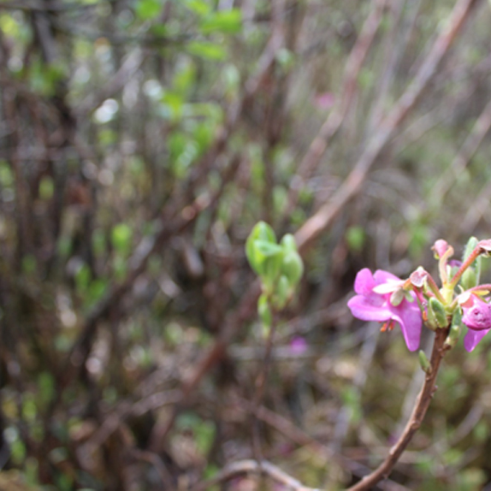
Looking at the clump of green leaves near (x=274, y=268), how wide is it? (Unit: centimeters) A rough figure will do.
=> 2 centimeters.
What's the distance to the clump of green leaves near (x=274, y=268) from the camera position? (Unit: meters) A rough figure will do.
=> 0.23 meters.
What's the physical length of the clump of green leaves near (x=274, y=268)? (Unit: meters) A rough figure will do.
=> 0.04 meters.
